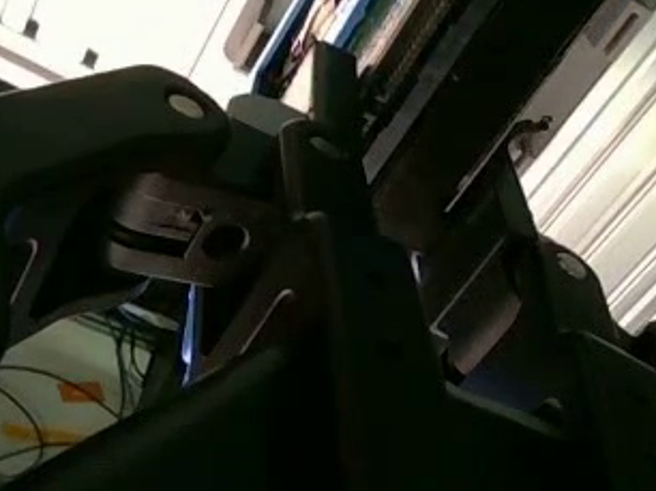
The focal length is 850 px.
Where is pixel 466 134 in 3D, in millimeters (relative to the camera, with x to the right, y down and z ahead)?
(24, -19, 146)

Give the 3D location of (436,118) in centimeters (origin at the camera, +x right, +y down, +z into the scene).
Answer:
(1.9, -2.2, 14.5)

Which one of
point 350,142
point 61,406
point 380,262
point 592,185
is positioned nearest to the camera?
point 380,262

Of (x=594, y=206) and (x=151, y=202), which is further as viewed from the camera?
(x=594, y=206)

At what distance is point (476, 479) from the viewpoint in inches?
3.02

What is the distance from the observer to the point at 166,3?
50.6 centimetres

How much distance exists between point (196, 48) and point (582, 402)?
463mm

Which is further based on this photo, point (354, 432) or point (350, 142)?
point (350, 142)

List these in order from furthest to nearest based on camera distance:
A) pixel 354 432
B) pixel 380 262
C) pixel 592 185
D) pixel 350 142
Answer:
pixel 592 185 > pixel 350 142 > pixel 380 262 > pixel 354 432

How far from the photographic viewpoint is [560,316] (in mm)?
112

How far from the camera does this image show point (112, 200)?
0.105m

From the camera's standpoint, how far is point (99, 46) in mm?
525

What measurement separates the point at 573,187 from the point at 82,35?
1.090ft

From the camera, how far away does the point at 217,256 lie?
0.383ft

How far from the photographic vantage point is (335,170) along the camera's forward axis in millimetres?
113

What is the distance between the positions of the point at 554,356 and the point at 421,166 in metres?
0.051

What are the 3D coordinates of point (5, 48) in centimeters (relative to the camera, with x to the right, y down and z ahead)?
(-20.4, -12.5, 53.1)

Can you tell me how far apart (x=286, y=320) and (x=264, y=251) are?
2.3 cm

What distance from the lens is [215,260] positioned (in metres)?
0.117

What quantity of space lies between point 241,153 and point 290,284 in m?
0.027

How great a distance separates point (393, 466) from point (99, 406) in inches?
65.82

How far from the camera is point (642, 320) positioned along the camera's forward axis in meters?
0.624
